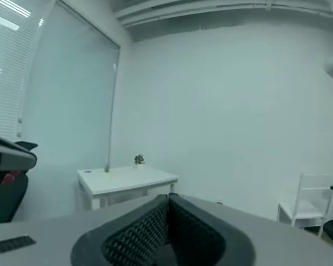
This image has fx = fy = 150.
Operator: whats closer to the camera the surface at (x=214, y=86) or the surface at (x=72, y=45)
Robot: The surface at (x=72, y=45) is closer.
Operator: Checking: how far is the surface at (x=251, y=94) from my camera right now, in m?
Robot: Around 1.60 m.
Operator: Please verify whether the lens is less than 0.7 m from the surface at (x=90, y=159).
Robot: No.
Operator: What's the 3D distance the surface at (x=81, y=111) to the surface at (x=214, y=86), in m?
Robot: The distance is about 1.60 m.
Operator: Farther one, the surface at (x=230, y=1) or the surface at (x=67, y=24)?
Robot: The surface at (x=230, y=1) is further.
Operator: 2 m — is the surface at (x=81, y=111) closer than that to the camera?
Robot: Yes.
